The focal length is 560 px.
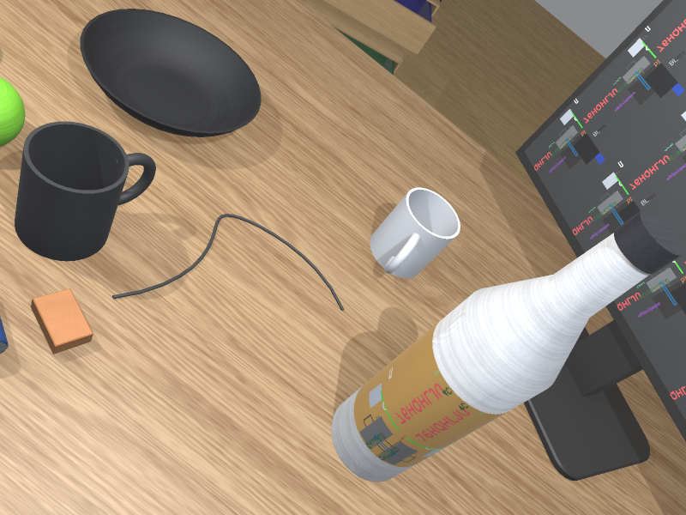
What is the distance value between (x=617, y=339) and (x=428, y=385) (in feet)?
1.13

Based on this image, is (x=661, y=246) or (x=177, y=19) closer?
(x=661, y=246)

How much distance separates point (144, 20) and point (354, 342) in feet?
1.40

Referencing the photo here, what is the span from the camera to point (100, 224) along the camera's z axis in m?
0.44

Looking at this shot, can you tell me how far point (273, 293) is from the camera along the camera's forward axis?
53.6 centimetres

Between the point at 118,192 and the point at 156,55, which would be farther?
the point at 156,55

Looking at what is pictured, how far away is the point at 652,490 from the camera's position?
2.073 ft

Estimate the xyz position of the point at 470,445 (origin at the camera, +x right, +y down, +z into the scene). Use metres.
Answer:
(0.123, 0.181, 0.543)

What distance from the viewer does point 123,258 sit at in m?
0.48

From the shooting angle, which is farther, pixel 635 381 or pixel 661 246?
pixel 635 381

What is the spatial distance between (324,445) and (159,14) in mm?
500

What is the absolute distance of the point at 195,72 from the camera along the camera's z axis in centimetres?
66.0

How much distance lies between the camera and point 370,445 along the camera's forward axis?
437mm

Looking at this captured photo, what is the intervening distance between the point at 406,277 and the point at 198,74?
0.34 meters

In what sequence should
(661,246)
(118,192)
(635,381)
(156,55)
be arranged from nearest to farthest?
(661,246)
(118,192)
(156,55)
(635,381)

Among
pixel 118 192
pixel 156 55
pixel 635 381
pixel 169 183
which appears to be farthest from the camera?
pixel 635 381

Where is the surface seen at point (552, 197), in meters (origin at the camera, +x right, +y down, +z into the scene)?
(0.256, -0.073, 0.687)

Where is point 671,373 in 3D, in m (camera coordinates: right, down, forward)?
(0.327, 0.116, 0.561)

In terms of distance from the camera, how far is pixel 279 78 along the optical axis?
751 millimetres

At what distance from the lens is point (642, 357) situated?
0.59 metres

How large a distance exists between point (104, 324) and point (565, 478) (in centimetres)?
47.1

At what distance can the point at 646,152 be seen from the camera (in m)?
0.59

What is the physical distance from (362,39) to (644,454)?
1466 millimetres
